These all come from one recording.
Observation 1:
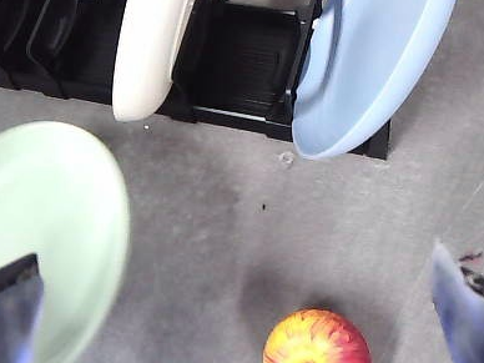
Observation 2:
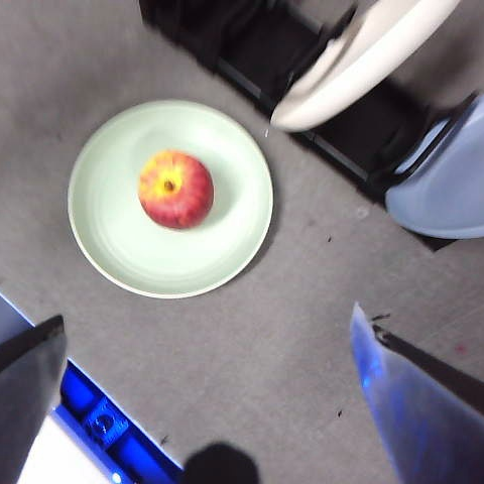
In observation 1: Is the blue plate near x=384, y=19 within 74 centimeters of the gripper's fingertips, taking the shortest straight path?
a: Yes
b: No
a
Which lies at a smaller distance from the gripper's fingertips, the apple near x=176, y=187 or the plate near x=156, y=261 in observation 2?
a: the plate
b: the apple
b
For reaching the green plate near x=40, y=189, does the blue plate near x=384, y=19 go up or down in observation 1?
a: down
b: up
a
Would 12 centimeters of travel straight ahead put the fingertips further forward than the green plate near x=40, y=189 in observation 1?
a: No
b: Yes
a
